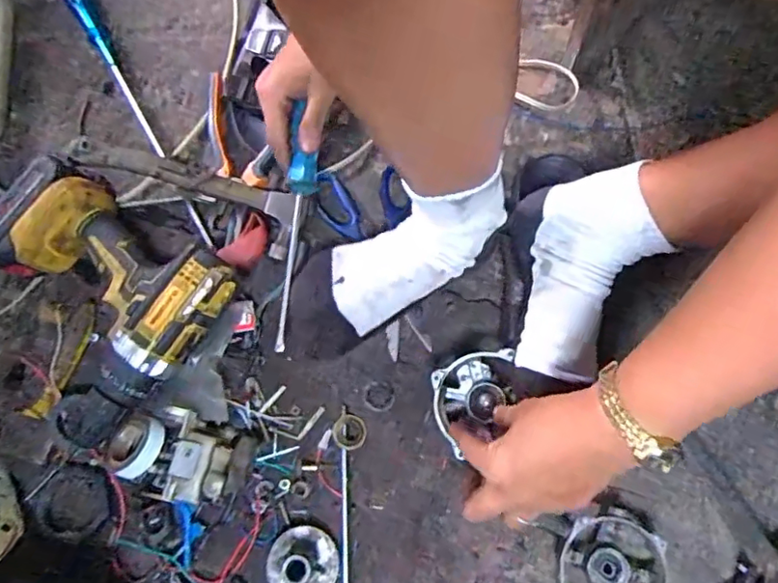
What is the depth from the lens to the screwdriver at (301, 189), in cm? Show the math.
Edges: (300, 99), (284, 351)
Real size across the line of sight ≈ 22.5 cm
Size in the image = √((300 - 284)² + (351 - 99)²) = 253 px
Focal length ≈ 560 px
Distance = focal length · real size / size in the image = 560 · 22.5 / 253 = 49.8 cm
